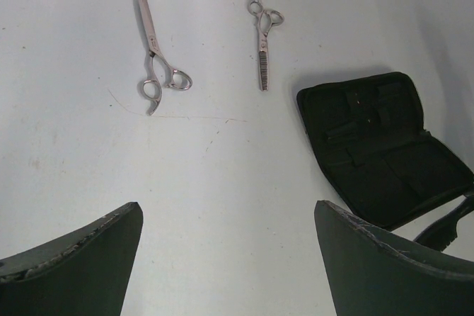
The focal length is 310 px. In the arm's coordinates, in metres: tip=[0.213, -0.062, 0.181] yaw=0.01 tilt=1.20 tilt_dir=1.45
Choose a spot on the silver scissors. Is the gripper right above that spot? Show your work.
Silver scissors: at (154, 52)
Going straight down, the gripper lands at: (174, 240)
Gap right in the image ≈ -0.036 m
Gap up in the image ≈ 0.217 m
Image right, in the arm's axes = (cos(yaw), sin(yaw)) = (cos(0.01), sin(0.01)) = (1.000, 0.010)
Image up, in the arm's axes = (-sin(yaw), cos(yaw)) = (-0.010, 1.000)
Move = gap right × image right + gap up × image up = -0.036 × (1.000, 0.010) + 0.217 × (-0.010, 1.000) = (-0.038, 0.217) m
New position = tip + move = (0.213, -0.062) + (-0.038, 0.217) = (0.175, 0.155) m
Length of the move = √((-0.038)² + 0.217²) = 0.220 m
Lined up (within 0.02 m)? 0.220 ≥ 0.02, so no
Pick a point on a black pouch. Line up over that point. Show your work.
Black pouch: at (396, 173)
Going straight down, the gripper lands at: (174, 240)
Gap right in the image ≈ 0.292 m
Gap up in the image ≈ 0.092 m
Image right, in the arm's axes = (cos(yaw), sin(yaw)) = (cos(0.01), sin(0.01)) = (1.000, 0.010)
Image up, in the arm's axes = (-sin(yaw), cos(yaw)) = (-0.010, 1.000)
Move = gap right × image right + gap up × image up = 0.292 × (1.000, 0.010) + 0.092 × (-0.010, 1.000) = (0.291, 0.095) m
New position = tip + move = (0.213, -0.062) + (0.291, 0.095) = (0.504, 0.033) m
Length of the move = √(0.291² + 0.095²) = 0.306 m
Lined up before moving (within 0.02 m)? 0.306 ≥ 0.02, so no
